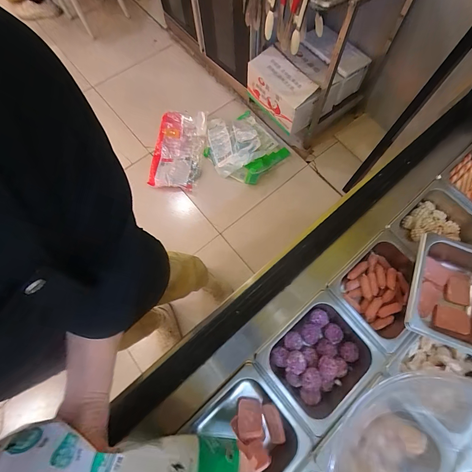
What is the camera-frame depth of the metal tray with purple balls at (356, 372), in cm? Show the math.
Edge pixels: (285, 399), (360, 328)
Physical span parallel to the image plane ≈ 18.2 cm
Apparent span = sqrt((360 - 285)^2 + (399 - 328)^2) = 103 px
Focal length ≈ 280 px
Depth = focal length * physical span / apparent span = 280 * 18.2 / 103 = 49.5 cm
